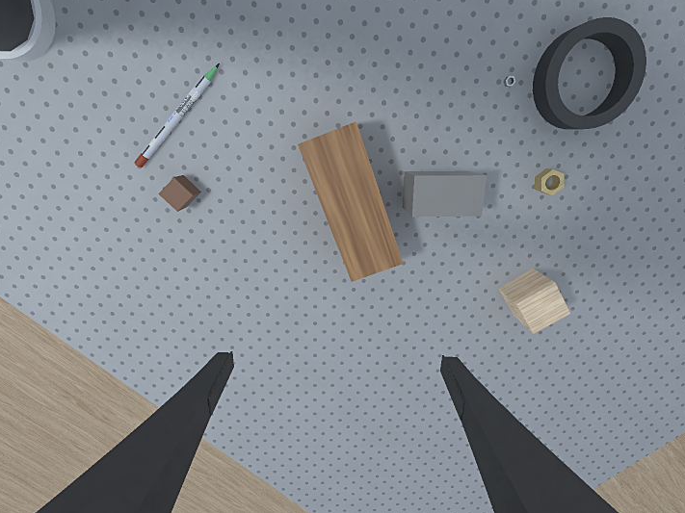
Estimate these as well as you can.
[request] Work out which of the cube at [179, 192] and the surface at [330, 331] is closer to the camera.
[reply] Pretty sure it's the cube at [179, 192].
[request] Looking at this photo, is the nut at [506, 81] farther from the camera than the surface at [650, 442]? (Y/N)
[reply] N
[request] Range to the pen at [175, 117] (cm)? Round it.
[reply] The depth is 36 cm.
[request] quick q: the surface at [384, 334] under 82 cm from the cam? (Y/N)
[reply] Y
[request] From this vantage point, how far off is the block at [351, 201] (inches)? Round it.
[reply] 14 in or so.
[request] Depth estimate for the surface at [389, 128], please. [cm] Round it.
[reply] Roughly 38 cm from the viewpoint.
